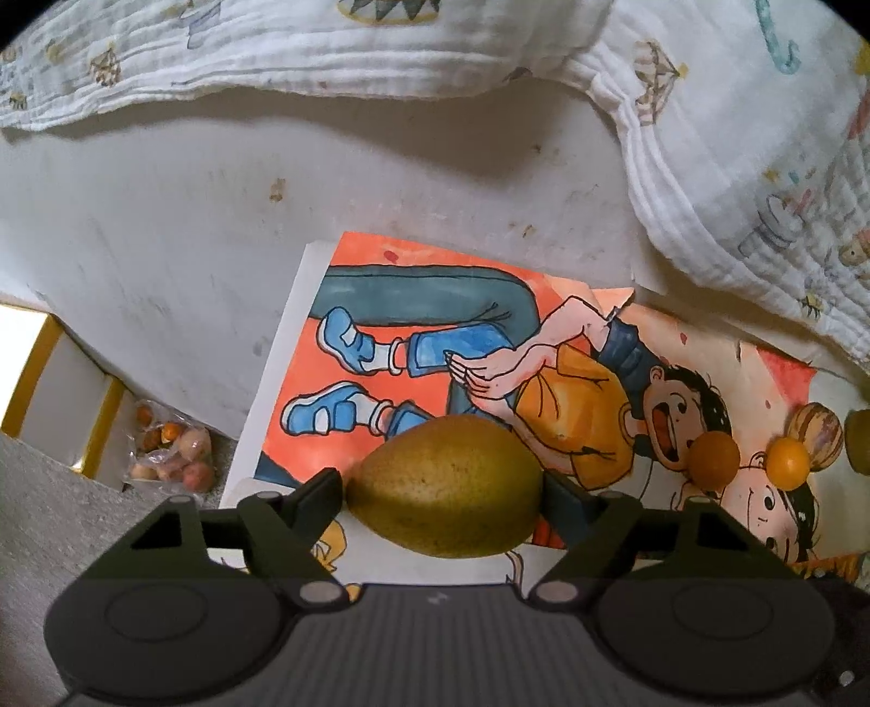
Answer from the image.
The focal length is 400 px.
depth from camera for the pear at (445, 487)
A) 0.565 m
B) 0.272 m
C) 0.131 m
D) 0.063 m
C)
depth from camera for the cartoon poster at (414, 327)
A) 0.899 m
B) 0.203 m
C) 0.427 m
B)
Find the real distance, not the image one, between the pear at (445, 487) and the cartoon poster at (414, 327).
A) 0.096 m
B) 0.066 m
A)
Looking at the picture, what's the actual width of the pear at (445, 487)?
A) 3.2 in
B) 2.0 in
B)
